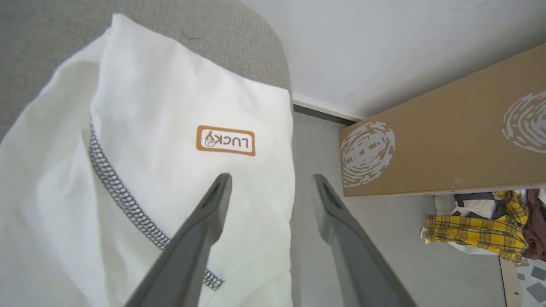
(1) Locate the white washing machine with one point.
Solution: not visible
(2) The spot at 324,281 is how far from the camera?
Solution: 0.593 metres
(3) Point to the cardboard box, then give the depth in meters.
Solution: 448,141, 0.490 metres
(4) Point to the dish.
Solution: can't see any dish
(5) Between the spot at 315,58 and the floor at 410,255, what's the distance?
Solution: 0.809 metres
